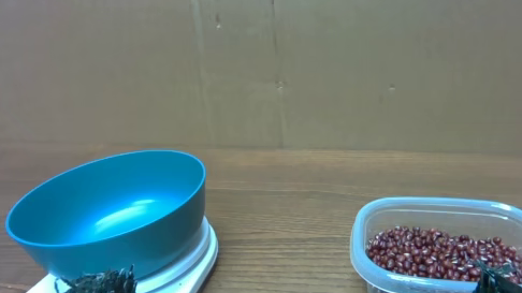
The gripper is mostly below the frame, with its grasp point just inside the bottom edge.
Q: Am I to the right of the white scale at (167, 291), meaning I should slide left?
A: yes
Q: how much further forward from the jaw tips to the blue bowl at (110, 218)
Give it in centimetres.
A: 24.9 centimetres
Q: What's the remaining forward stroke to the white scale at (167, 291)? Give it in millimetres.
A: 164 millimetres
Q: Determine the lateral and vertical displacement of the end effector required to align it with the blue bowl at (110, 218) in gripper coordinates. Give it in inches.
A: left 8.6 inches / down 5.7 inches
